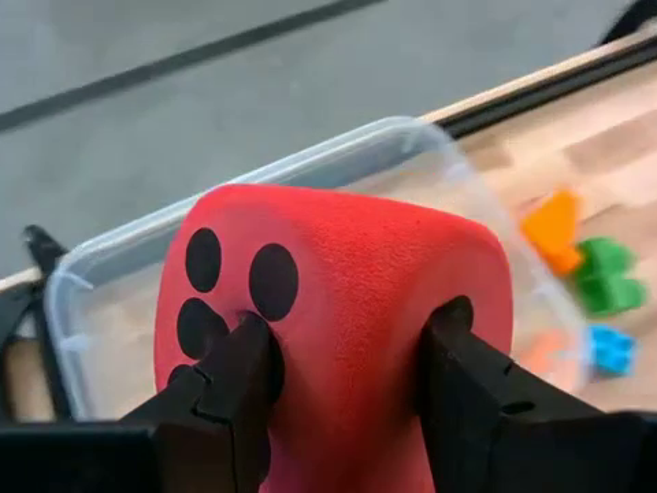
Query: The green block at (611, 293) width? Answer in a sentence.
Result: To fit around the green block at (611, 293), the fingers should spread 0.030 m.
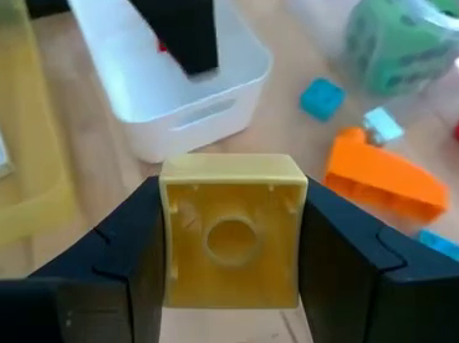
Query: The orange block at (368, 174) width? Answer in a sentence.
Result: To fit around the orange block at (368, 174), the fingers should spread 0.047 m.
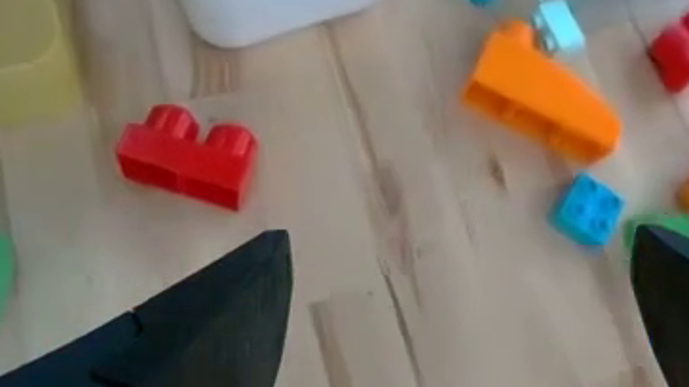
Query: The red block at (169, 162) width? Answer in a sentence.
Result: To fit around the red block at (169, 162), the fingers should spread 0.038 m.
